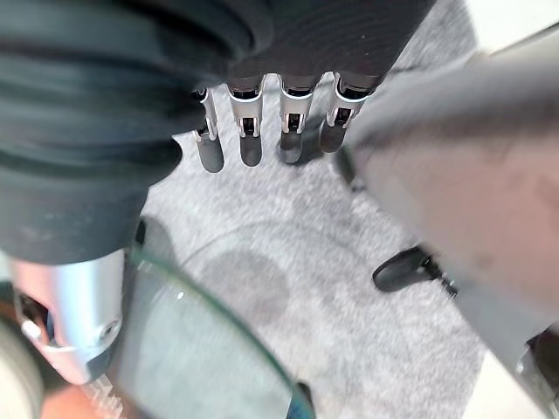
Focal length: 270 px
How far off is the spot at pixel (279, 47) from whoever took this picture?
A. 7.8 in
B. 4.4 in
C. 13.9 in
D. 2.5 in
D. 2.5 in

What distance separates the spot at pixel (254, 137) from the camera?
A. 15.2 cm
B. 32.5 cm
A. 15.2 cm

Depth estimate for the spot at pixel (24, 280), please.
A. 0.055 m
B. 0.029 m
A. 0.055 m

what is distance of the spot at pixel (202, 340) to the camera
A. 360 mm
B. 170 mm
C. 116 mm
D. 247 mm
D. 247 mm

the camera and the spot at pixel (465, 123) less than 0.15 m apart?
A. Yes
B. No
A. Yes

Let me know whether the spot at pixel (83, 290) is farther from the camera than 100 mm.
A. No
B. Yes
A. No

